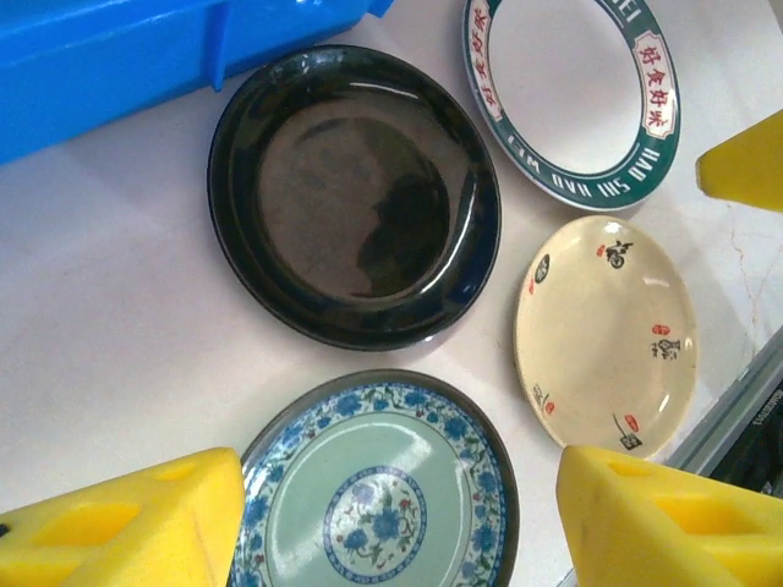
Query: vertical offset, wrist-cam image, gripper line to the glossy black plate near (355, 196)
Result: About 0.4 in up.
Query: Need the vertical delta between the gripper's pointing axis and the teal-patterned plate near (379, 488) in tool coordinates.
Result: A correction of 4.5 in down.
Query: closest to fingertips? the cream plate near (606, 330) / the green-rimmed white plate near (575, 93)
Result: The cream plate is the nearer one.
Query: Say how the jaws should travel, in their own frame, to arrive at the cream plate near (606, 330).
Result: Move the gripper 5.3 in right, 3.2 in down and 7.8 in forward.
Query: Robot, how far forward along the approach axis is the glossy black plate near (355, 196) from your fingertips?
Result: That'd be 6.7 in.
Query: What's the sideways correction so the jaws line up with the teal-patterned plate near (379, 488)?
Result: Something like 0.3 in left.
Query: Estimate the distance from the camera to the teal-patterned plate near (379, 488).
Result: That's 9.2 in.
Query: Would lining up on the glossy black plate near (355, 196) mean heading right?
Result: no
